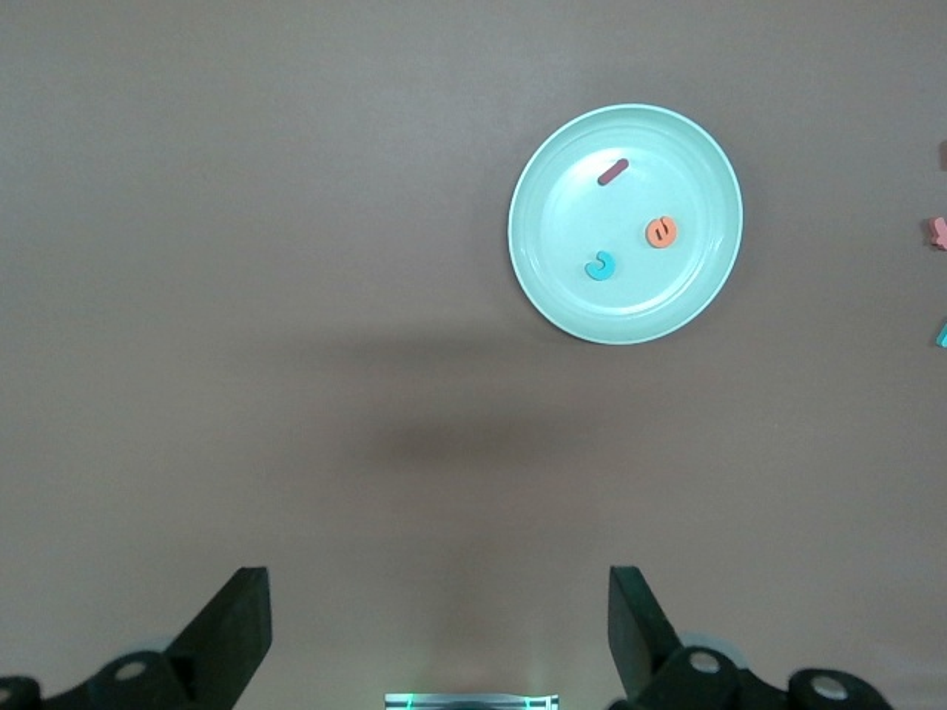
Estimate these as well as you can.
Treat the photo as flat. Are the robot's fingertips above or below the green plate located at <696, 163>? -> Below.
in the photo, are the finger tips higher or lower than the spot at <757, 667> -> Higher.
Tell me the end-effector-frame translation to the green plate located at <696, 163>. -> 192 millimetres right, 200 millimetres up, 331 millimetres forward.
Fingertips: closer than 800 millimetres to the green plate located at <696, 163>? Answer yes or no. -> Yes.
